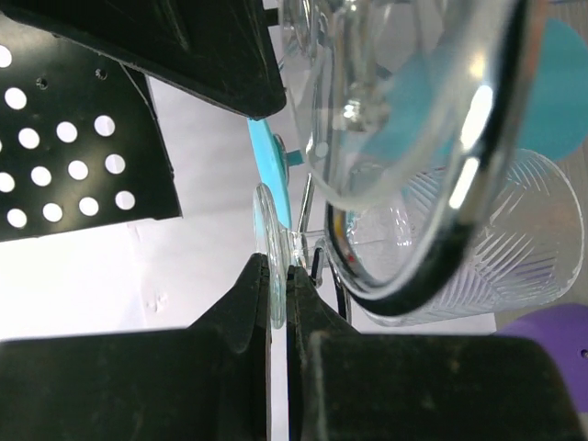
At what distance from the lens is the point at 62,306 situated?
66.1 centimetres

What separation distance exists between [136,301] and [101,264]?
0.086 meters

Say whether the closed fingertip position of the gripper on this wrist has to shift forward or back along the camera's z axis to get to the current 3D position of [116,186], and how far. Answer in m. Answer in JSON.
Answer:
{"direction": "forward", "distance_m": 0.306}

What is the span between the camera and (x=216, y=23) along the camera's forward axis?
111 millimetres

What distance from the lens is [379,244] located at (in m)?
0.147

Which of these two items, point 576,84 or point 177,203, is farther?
point 177,203

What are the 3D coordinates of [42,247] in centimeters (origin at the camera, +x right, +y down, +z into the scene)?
(-42.0, 4.5, 65.6)

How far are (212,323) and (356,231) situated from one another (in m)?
0.080

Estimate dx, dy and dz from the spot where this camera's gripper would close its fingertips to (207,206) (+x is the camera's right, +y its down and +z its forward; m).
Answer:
(-0.142, -0.043, 0.520)

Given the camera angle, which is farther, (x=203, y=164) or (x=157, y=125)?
(x=203, y=164)

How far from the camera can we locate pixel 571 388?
1.411ft

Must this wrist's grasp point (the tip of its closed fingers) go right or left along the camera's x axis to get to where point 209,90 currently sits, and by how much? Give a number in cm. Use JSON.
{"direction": "left", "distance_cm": 2.2}

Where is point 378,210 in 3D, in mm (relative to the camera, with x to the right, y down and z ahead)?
(32, -4, 150)

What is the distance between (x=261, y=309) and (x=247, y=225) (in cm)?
58.3

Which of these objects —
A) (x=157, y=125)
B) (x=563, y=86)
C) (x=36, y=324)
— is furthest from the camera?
(x=36, y=324)

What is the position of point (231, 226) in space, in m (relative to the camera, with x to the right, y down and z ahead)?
(-0.106, 0.010, 0.673)

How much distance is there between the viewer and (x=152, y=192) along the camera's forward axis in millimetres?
457

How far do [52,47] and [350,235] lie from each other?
0.422 metres

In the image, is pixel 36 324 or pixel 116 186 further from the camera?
pixel 36 324

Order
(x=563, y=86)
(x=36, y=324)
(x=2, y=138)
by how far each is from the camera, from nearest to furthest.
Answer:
(x=563, y=86), (x=2, y=138), (x=36, y=324)

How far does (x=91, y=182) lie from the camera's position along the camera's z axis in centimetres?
45.3

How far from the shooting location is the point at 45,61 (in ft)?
1.362

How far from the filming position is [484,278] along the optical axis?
0.498 ft

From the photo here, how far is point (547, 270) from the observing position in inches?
6.11

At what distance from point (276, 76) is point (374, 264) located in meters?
0.074

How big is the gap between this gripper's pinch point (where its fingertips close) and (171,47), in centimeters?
8.3

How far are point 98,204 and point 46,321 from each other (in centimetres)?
33.4
